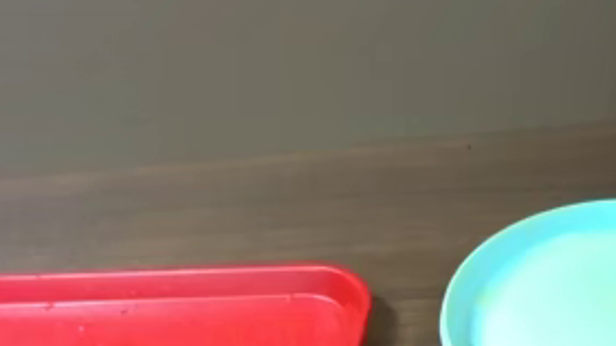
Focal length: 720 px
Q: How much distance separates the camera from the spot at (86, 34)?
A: 64 cm
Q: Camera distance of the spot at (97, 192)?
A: 66 cm
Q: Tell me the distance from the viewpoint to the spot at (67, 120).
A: 69 cm
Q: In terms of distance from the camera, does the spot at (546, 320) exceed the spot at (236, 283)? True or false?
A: False
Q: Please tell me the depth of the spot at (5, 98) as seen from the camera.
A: 69 cm
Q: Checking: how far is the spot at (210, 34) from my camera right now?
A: 62 cm
